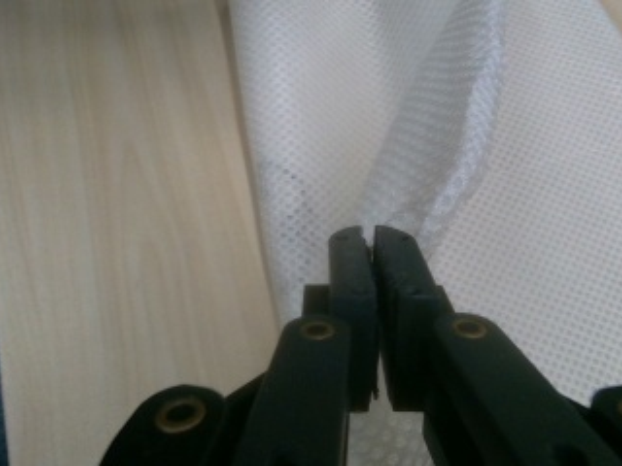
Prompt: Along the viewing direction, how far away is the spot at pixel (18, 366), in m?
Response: 0.17 metres or so.

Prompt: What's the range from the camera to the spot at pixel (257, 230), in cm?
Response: Its depth is about 19 centimetres.

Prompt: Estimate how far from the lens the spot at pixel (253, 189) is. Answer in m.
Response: About 0.20 metres from the camera.

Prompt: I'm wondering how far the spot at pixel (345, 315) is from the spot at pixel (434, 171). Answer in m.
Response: Just about 0.10 metres.

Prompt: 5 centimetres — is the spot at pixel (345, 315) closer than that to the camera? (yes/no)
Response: No.

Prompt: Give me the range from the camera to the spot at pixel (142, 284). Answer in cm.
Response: The depth is 18 centimetres.

